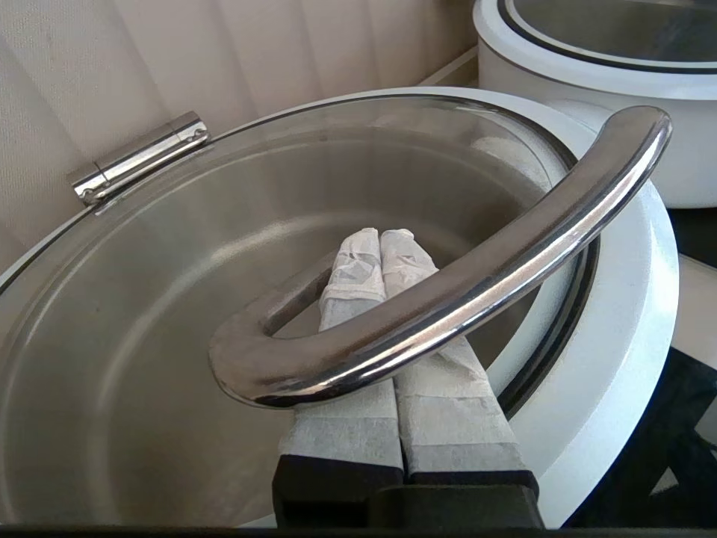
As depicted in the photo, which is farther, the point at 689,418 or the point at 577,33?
the point at 577,33

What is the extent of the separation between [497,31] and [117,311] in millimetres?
359

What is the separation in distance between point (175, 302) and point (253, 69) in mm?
199

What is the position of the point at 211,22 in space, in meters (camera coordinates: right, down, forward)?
(-0.106, -0.179, 0.348)

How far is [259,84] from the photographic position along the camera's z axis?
0.403 meters

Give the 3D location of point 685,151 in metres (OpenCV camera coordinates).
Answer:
(0.240, -0.087, 0.366)

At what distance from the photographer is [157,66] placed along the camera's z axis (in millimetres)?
341

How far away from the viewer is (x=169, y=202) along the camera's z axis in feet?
1.090

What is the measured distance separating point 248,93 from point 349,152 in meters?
0.122

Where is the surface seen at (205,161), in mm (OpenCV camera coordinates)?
(-110, -77, 345)

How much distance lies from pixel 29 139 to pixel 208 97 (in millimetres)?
129

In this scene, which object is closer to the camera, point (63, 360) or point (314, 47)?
point (63, 360)

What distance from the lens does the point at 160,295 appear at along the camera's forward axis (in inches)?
13.10

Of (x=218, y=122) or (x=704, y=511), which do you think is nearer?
(x=704, y=511)

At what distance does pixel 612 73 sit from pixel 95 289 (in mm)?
369

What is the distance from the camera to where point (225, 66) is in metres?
0.375

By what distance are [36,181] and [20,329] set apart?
0.130 metres

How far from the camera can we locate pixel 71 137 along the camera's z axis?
328mm

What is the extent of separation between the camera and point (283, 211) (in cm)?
36.4

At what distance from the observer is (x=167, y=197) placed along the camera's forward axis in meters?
0.331

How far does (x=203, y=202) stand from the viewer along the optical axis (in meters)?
0.345
